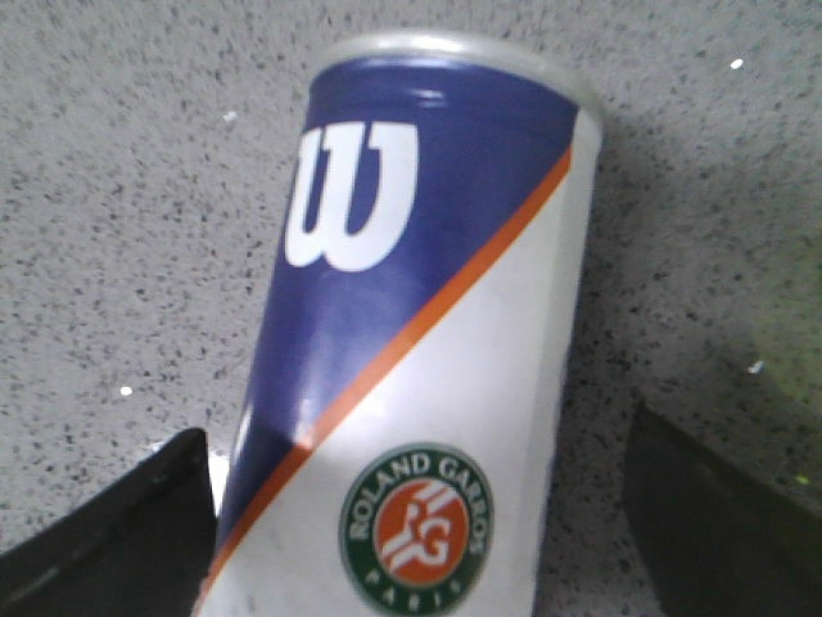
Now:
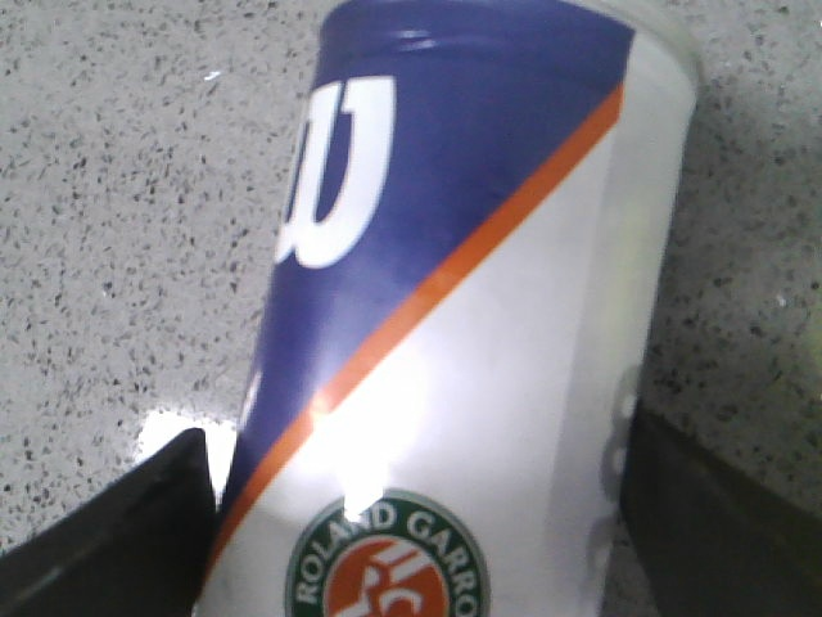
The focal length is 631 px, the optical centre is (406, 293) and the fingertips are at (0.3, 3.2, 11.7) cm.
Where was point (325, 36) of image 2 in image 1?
[326, 82]
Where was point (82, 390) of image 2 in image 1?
[117, 381]
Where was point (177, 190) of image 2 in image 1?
[201, 211]
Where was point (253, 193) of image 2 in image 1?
[265, 211]
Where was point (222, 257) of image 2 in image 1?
[239, 265]
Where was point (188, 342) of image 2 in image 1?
[209, 338]
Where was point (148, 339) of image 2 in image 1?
[175, 336]
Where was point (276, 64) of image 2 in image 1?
[284, 105]
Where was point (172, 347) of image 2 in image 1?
[196, 343]
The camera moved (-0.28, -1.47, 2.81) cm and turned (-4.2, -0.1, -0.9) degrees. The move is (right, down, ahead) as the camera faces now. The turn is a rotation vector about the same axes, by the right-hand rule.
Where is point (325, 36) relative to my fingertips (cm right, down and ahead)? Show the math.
Match in image 1: (326, 82)
Lens distortion: small, but there's too little parallax to triangulate reliably
Depth ~ 10.8 cm
Right of the camera = (x - centre x) * depth / focal length = (325 - 406) * 10.8 / 631 = -1.4 cm
Down from the camera = (y - centre y) * depth / focal length = (36 - 293) * 10.8 / 631 = -4.4 cm
Offset = (right, down, depth) - fingertips = (-1.4, -4.4, 10.8) - (0.3, 3.2, 11.7) = (-1.7, -7.6, -0.9) cm
Between the fingers? no
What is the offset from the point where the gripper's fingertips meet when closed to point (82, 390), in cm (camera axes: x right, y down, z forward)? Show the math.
Match in image 1: (117, 381)
Lens distortion: small
With the camera's turn undone = (117, 381) rotated by (4.2, 0.1, 0.9) degrees = (119, 330)
Shift in y = 330 - 390 = -60 px
Pixels from centre = 330 - 293 = 37 px
Depth = (focal length * move down - pixels from centre * move ahead) / shift = (631 * (-1.47) - 37 * 2.81) / (-60) = (-927.57 - 103.97) / (-60) = -1031.54 / (-60) = 17.2 cm
Right of the camera = (x - centre x) * depth / focal length = (82 - 406) * 17.2 / 631 = -8.8 cm
Down from the camera = (y - centre y) * depth / focal length = (390 - 293) * 17.2 / 631 = 2.6 cm
Offset = (right, down, depth) - fingertips = (-8.8, 2.6, 17.2) - (0.3, 3.2, 11.7) = (-9.1, -0.6, 5.5) cm
Between the fingers? no
